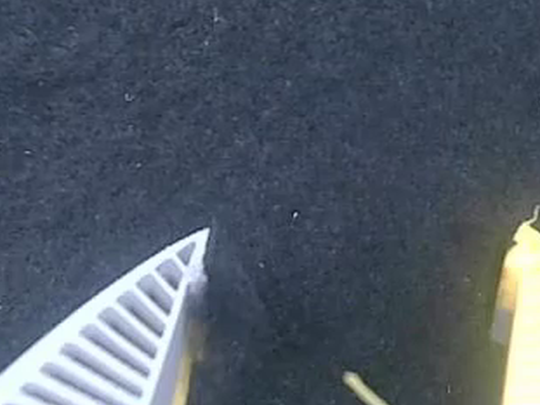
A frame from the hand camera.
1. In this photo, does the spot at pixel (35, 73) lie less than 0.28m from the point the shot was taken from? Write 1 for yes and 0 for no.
1
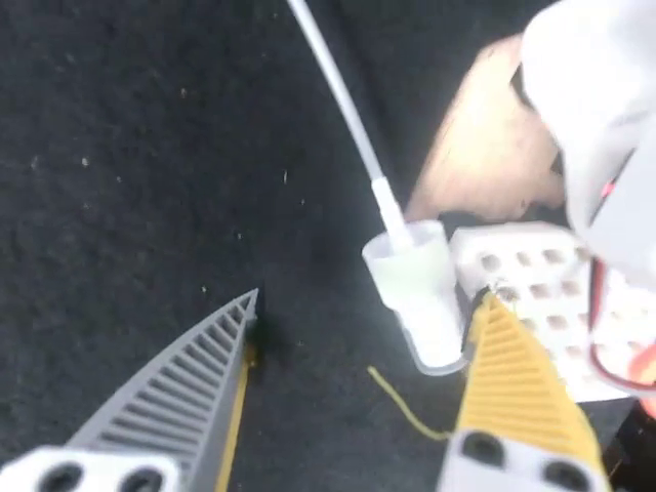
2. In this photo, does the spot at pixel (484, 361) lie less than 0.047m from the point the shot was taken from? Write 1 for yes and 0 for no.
0
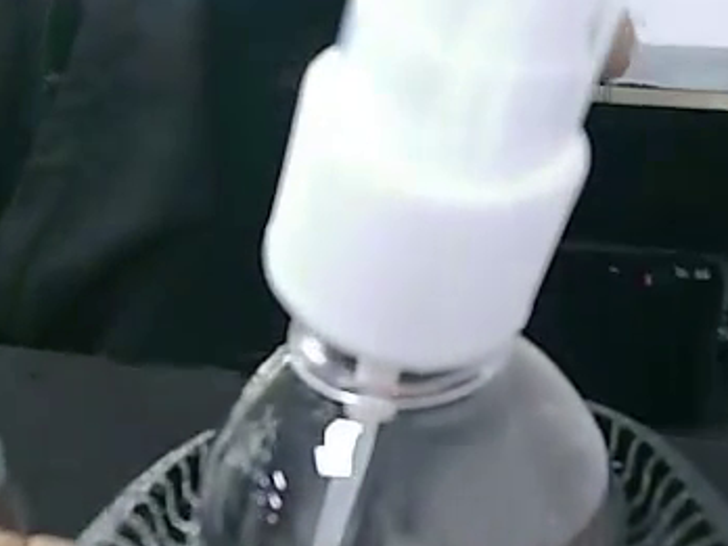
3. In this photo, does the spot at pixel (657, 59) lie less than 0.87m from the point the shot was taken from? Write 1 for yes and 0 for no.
0
